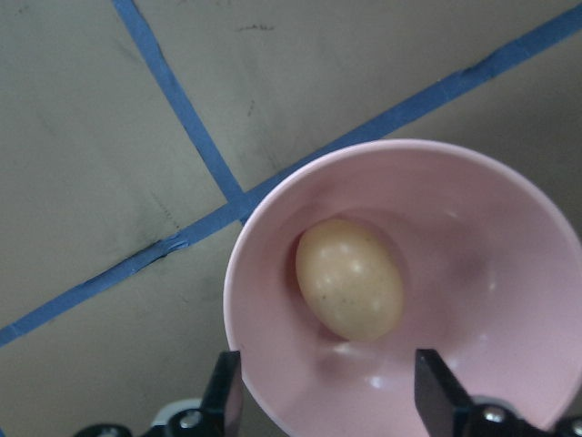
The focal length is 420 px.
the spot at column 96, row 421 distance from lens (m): 0.27
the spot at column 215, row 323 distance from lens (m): 0.24
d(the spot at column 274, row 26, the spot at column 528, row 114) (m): 0.12
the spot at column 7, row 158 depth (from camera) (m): 0.24
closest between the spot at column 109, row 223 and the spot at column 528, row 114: spot at column 528, row 114
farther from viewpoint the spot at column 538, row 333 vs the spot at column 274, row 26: spot at column 274, row 26
